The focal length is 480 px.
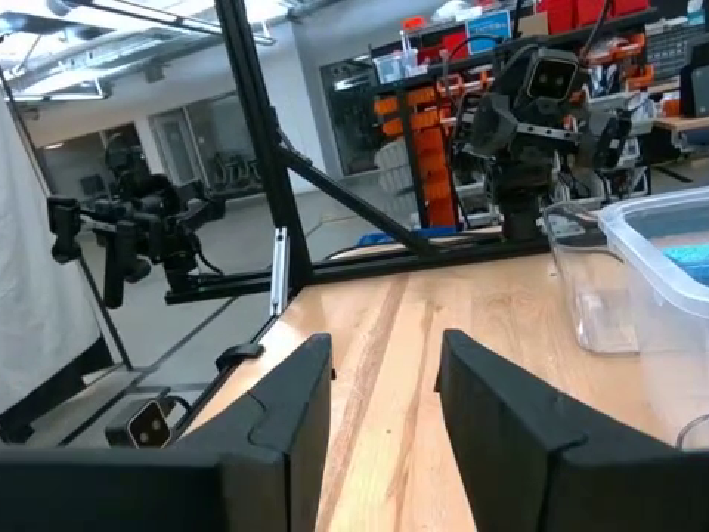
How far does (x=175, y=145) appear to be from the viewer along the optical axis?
514.1cm

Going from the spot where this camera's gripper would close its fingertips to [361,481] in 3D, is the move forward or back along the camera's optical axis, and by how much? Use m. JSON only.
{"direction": "forward", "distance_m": 0.240}

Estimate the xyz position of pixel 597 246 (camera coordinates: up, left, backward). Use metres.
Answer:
(0.019, -0.235, -0.471)

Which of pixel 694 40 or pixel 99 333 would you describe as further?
pixel 99 333

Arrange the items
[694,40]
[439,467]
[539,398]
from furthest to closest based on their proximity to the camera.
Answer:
[694,40], [439,467], [539,398]

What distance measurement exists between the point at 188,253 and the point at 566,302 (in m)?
0.630

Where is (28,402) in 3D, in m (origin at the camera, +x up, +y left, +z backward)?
(-0.674, 1.607, -2.261)

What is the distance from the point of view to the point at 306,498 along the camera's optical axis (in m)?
0.072

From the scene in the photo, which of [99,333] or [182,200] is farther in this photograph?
[99,333]

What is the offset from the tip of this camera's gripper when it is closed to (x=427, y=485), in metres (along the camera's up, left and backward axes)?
(-0.133, -0.045, -0.222)

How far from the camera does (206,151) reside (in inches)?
202.26

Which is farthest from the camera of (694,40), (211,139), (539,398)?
(211,139)

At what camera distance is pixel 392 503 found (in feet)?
1.056

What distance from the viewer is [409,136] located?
8.939 feet

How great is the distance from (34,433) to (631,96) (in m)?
3.142

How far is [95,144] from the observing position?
16.253ft

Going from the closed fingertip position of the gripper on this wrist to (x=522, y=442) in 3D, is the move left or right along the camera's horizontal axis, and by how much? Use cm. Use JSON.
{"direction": "right", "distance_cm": 1.8}

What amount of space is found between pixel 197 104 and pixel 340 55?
1.615 m

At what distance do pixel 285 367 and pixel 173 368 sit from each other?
286.2cm

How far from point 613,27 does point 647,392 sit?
6.830 feet

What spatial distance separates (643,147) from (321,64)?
3853 mm

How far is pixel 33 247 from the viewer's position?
235.0cm

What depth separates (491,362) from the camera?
3.44 inches

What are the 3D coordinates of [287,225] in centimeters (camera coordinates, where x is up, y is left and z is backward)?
(6.6, 11.1, -78.0)

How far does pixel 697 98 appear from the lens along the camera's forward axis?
1.960 m

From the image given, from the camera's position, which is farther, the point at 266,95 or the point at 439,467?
the point at 266,95

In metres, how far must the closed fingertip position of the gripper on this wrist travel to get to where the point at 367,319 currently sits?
0.521
